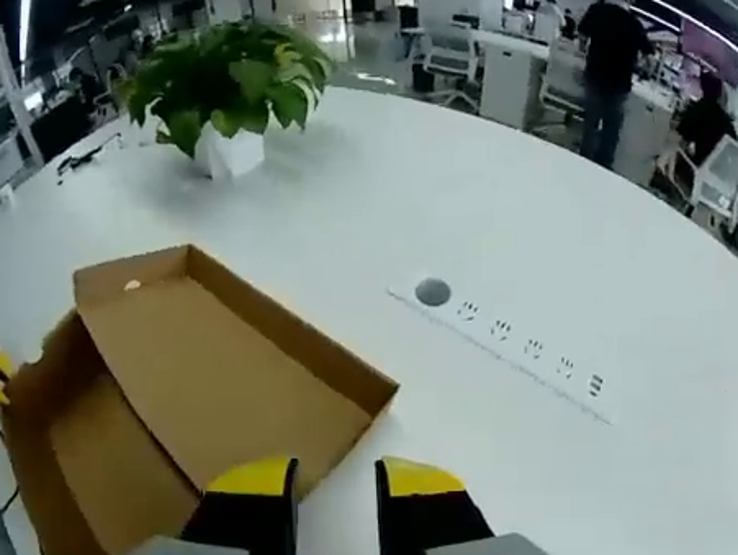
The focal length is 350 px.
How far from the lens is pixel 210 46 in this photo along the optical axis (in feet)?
1.239

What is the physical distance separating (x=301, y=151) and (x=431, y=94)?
2.934 m

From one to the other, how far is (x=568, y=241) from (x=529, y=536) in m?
0.396

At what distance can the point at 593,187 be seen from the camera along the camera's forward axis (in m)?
0.569

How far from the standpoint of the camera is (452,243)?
44.2 centimetres

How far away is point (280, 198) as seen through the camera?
1.722ft

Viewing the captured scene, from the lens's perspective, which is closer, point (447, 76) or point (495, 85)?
point (495, 85)

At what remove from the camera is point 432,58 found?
2.605 m

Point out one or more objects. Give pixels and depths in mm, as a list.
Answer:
- white power strip (514, 356): 324 mm
- box (187, 406): 214 mm
- potted plant (220, 85): 430 mm

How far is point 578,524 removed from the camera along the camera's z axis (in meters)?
0.200

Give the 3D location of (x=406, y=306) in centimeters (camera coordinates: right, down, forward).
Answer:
(4.1, 3.1, 37.0)

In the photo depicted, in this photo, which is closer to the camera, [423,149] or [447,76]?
[423,149]

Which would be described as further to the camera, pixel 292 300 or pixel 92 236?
pixel 92 236

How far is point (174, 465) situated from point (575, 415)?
38.4cm

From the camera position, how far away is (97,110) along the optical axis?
3.628 metres

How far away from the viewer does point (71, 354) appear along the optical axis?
10.42 inches

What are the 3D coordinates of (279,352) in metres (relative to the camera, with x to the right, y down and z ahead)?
(-0.083, 0.069, 0.306)

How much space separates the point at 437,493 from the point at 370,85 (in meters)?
4.033
